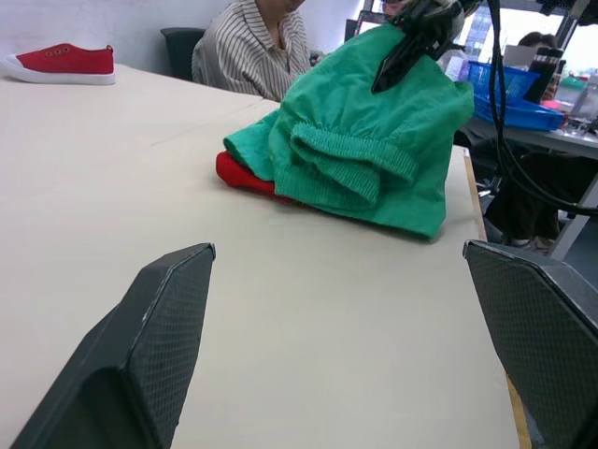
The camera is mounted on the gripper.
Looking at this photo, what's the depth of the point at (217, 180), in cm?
39.2
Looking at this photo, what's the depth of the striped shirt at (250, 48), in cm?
95.3
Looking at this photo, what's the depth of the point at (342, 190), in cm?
36.8
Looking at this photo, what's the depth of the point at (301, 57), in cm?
106.2
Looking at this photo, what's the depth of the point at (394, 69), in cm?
38.8
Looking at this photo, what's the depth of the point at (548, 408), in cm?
6.8
